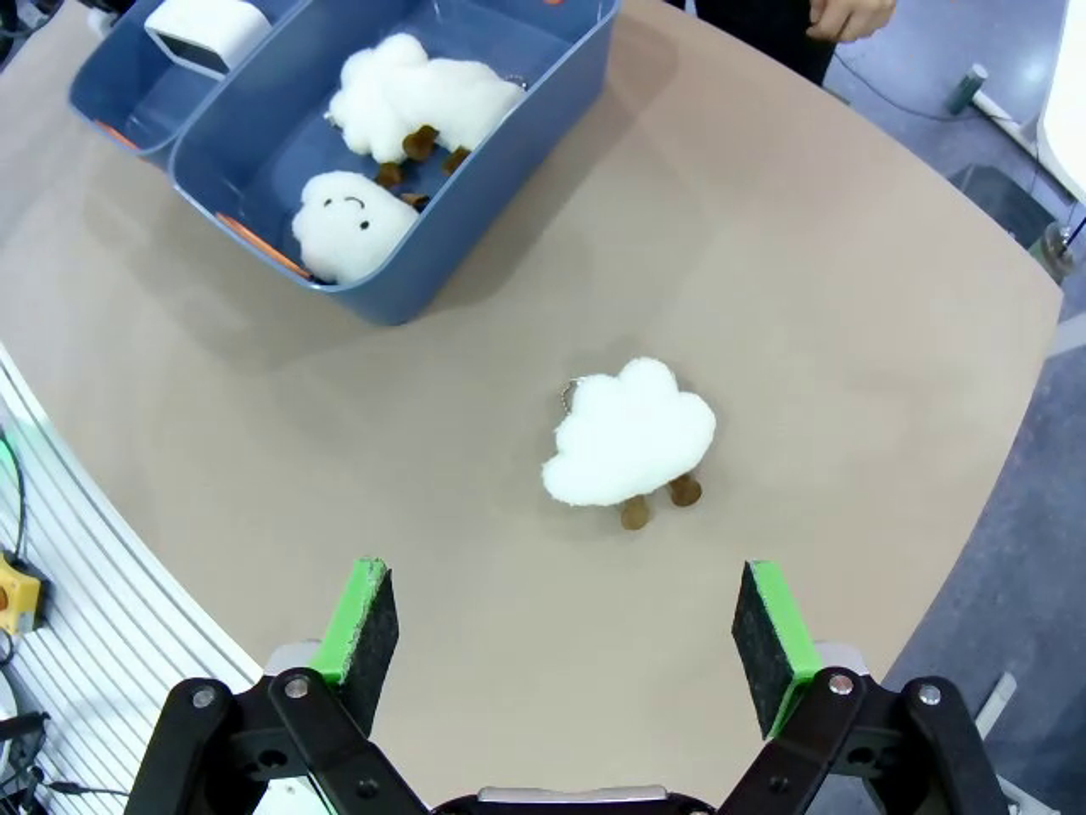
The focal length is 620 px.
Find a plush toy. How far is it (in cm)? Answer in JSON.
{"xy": [633, 435], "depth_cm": 34.4}
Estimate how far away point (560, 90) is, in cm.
34.8
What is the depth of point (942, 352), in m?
0.38
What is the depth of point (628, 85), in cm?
41.7
